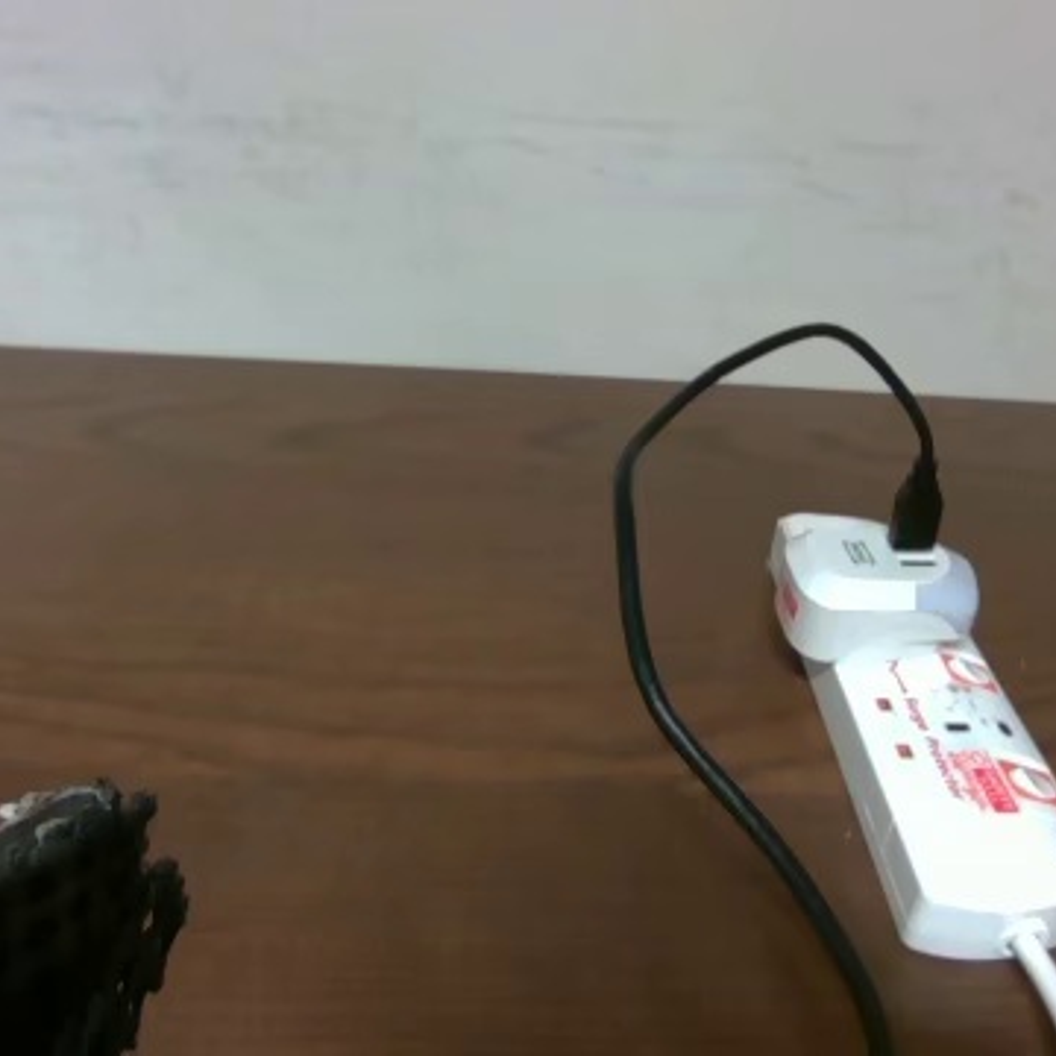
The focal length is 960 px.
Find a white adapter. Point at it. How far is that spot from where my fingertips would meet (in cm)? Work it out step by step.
Where the fingertips would meet: at (593, 873), depth ≈ 9.5 cm
White adapter: at (960, 802), depth ≈ 29.3 cm
Ahead = object depth - fingertip depth = 29.3 - 9.5 = 19.8 cm
Right of the fingertips ≈ 11.3 cm
Down from the fingertips ≈ 5.1 cm
Distance = √(ahead² + right² + down²) = √(19.8² + 11.3² + 5.1²) = 23.4 cm
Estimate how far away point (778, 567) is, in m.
0.383
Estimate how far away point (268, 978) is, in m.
0.255
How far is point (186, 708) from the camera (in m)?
0.340
